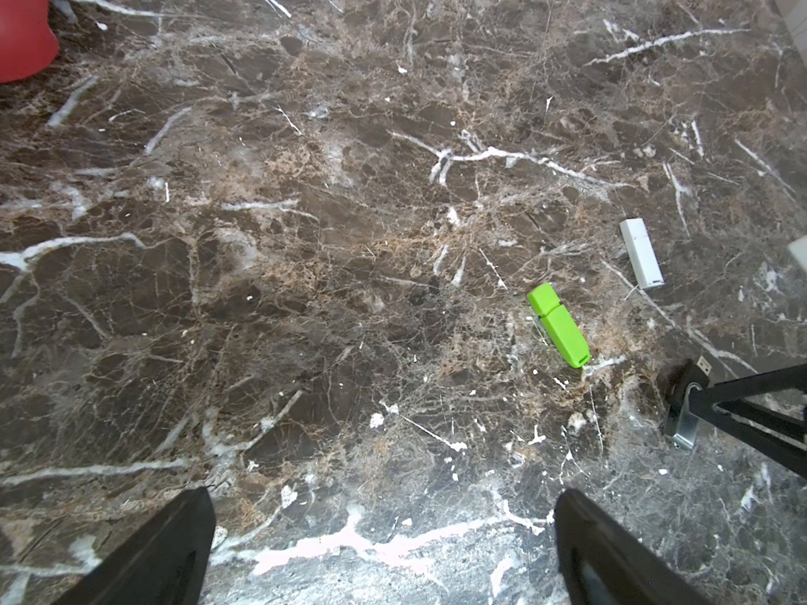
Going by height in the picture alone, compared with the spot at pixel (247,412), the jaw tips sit lower.
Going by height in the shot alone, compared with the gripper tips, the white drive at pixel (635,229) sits higher.
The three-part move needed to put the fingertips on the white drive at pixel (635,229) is 8.4 inches right, 0.5 inches up and 8.9 inches forward.
